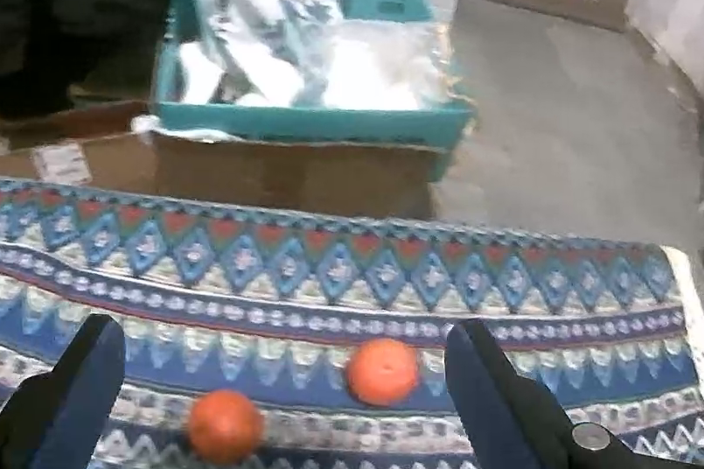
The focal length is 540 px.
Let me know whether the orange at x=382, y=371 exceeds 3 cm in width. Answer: yes
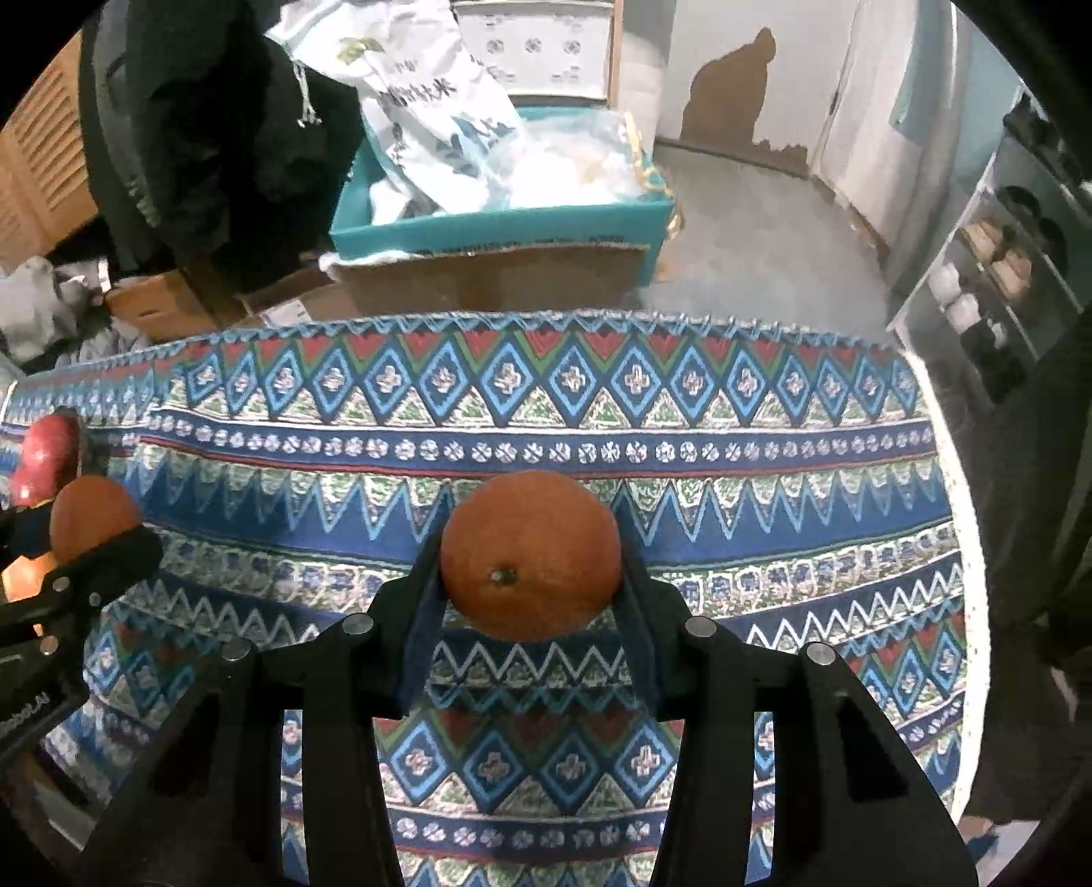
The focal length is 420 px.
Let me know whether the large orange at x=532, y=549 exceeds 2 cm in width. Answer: yes
